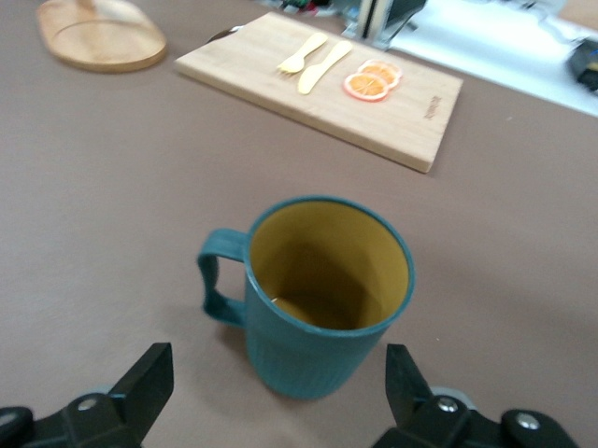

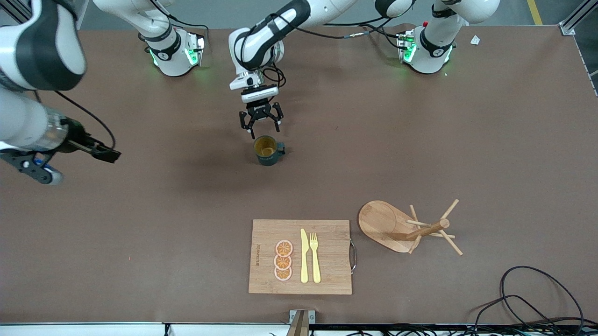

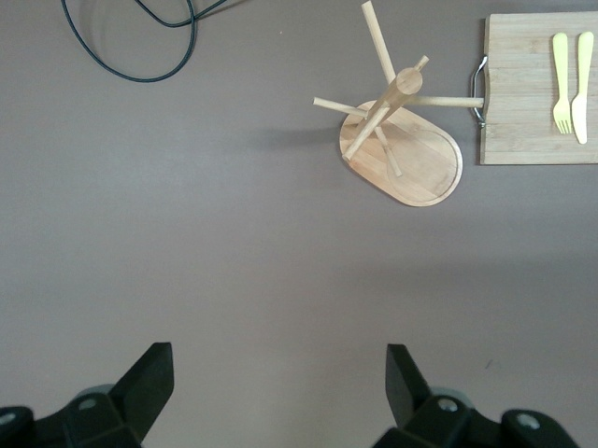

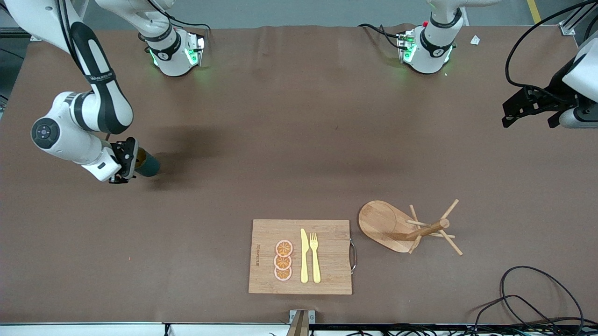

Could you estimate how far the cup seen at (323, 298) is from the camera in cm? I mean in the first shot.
26.1 centimeters
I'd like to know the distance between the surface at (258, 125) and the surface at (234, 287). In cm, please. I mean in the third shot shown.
28.8 centimeters
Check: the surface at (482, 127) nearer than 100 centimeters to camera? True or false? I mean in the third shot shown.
True
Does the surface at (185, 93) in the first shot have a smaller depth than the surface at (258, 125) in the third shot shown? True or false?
True
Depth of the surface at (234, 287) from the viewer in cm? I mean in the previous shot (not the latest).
64.9 centimeters
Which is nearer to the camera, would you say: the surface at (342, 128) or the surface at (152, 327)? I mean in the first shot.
The surface at (152, 327)
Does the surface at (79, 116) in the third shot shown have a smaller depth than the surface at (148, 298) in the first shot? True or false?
False
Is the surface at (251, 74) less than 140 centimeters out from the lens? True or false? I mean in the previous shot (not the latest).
True
